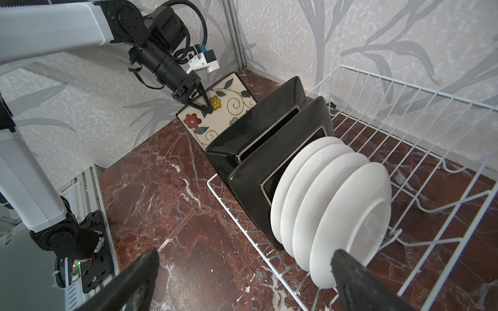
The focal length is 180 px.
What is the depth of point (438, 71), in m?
0.349
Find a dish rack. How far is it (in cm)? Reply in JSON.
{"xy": [429, 122], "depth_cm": 40.5}
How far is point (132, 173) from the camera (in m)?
0.594
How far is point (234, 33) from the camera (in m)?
0.727
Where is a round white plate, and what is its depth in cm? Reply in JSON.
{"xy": [332, 176], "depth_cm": 23.6}
